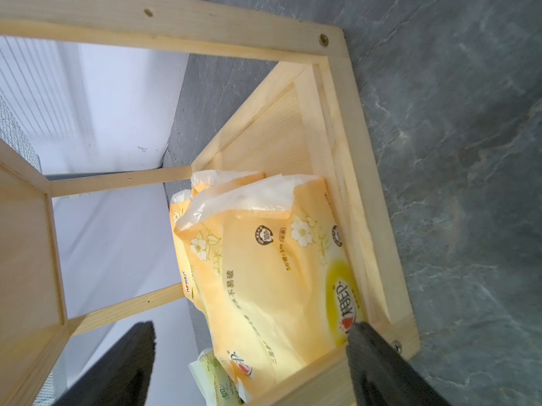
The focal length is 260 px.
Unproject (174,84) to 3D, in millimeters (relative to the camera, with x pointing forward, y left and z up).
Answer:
(464, 182, 209)

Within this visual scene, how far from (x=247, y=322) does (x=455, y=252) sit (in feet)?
0.349

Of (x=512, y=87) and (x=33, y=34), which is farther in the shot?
(x=512, y=87)

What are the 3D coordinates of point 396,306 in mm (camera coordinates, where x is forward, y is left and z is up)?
(146, -65, -51)

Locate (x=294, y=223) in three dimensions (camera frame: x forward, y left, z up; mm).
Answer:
(128, -11, -9)

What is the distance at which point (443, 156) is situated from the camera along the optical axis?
125mm

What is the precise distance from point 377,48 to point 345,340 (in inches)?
5.42

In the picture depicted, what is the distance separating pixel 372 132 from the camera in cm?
15.0

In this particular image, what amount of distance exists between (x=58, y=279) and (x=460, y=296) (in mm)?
348

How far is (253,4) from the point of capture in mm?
218

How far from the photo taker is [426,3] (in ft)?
0.388

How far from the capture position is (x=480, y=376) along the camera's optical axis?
130 mm

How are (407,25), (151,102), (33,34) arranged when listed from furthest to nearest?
(151,102) → (407,25) → (33,34)

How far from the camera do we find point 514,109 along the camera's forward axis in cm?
10.3

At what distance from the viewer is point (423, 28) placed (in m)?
0.121

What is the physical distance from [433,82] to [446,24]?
2.1 cm

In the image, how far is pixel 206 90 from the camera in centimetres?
33.5

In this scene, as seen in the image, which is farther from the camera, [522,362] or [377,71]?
[377,71]

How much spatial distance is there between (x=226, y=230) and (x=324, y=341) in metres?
0.071

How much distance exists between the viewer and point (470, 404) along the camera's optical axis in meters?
0.136

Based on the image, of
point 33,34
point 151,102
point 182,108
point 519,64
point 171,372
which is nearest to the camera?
point 33,34

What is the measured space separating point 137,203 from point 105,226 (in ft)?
0.335

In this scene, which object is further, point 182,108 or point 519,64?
point 182,108
